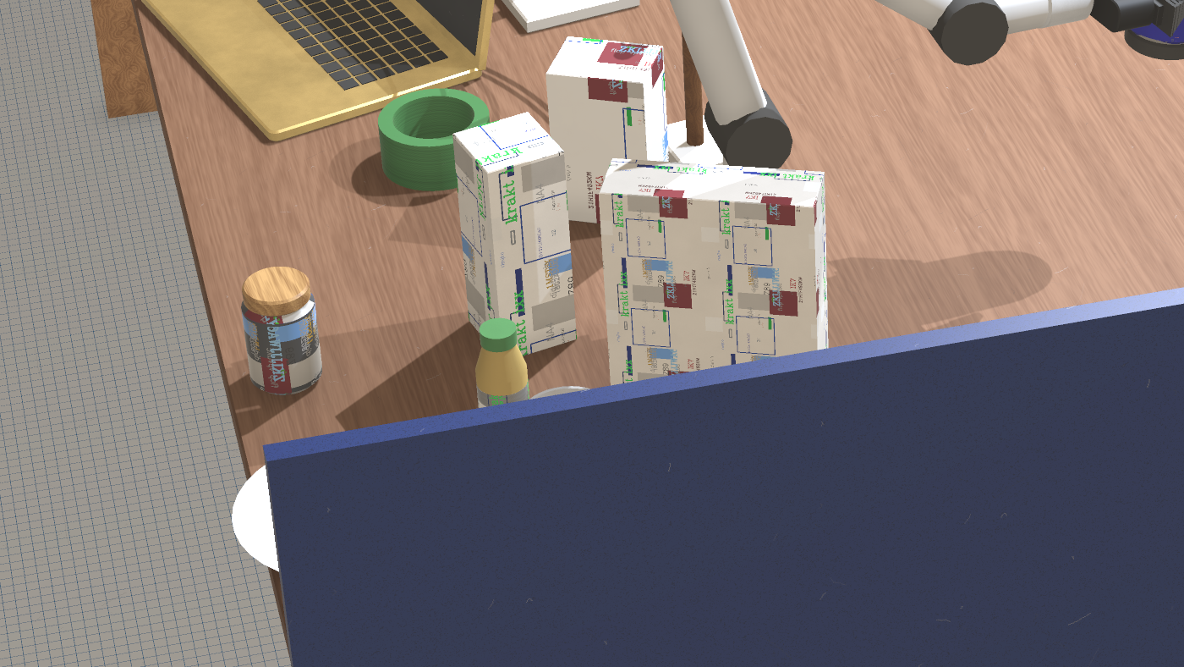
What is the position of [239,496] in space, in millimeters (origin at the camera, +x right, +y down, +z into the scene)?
(-286, 132, 3026)

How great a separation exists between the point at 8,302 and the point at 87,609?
62.8 centimetres

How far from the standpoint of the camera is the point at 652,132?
3.32 metres

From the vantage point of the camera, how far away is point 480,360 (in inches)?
119.03

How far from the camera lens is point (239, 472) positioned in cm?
424.1

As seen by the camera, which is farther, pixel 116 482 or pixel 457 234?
pixel 116 482

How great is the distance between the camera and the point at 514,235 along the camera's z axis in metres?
3.13

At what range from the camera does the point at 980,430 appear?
2732mm

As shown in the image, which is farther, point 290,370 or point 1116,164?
point 1116,164

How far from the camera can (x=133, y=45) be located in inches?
191.01

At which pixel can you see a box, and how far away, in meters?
[516,230], 3.132 meters

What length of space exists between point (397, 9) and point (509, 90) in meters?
0.18

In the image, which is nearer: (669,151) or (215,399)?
(669,151)

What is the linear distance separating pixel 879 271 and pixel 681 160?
0.24 meters

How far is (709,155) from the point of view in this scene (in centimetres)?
342.8

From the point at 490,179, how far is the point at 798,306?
28.0 cm

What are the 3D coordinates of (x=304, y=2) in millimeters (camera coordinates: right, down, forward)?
(-285, -328, 3708)

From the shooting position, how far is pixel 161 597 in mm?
4061
